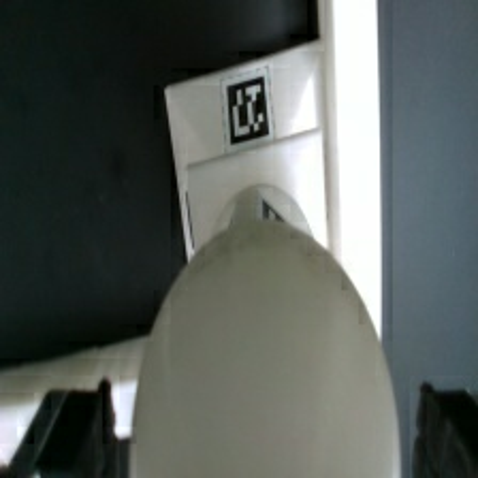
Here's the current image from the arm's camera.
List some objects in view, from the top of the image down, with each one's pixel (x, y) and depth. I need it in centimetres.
white box: [246, 124]; 17.4 cm
white oval object: [263, 359]; 6.9 cm

